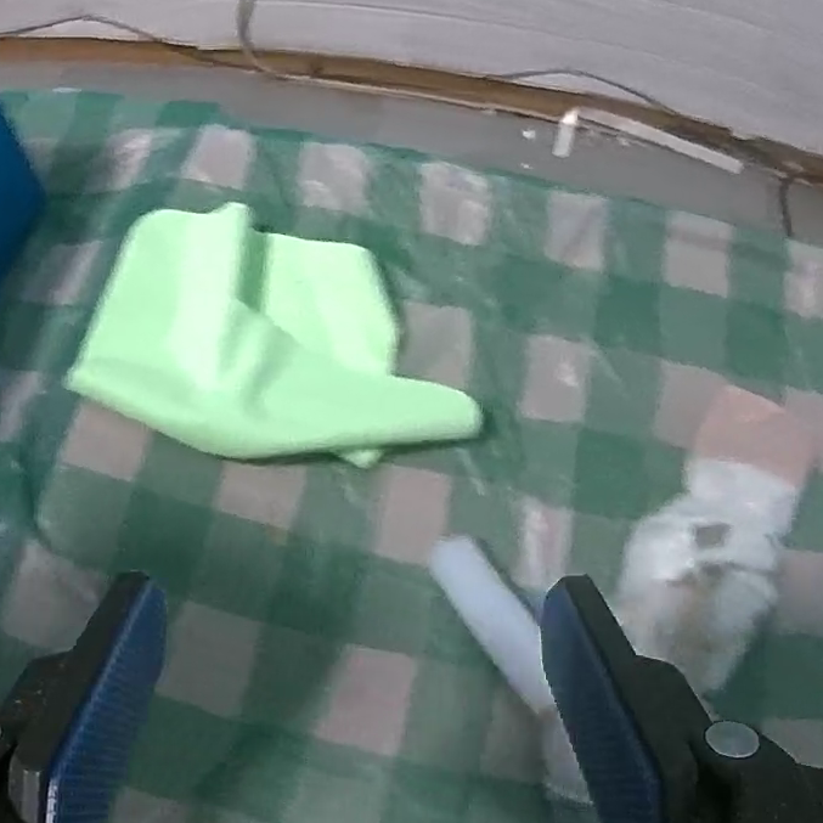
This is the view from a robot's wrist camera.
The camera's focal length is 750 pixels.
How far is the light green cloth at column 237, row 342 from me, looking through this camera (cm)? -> 27.9 cm
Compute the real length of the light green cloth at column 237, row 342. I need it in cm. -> 15.7 cm
